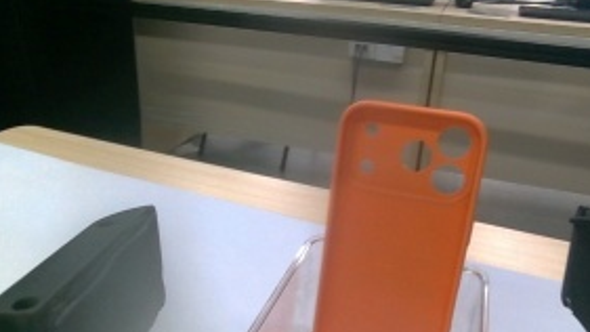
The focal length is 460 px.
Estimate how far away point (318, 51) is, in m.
1.432
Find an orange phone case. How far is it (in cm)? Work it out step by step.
Position in the image: (410, 148)
Edges: (327, 231), (466, 254)
Apparent span = √((466 - 327)² + (254 - 231)²) = 141 px
Physical span ≈ 7.5 cm
Depth = focal length × physical span / apparent span = 460 × 7.5 / 141 = 24.5 cm
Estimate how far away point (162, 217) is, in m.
0.407
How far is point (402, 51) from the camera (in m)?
1.353
